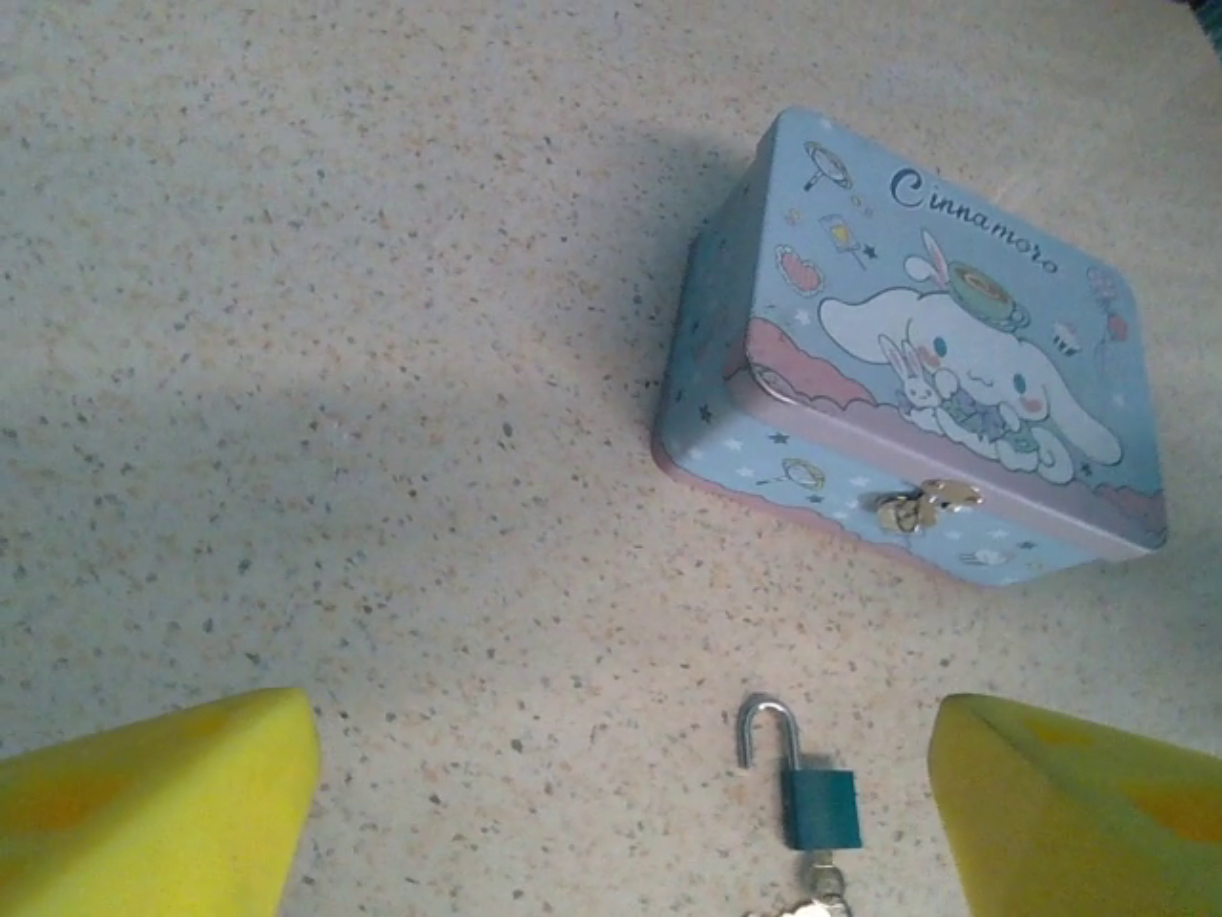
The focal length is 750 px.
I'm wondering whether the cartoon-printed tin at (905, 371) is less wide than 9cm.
no
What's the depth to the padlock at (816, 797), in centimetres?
24.3
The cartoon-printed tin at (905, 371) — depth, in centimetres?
24.1
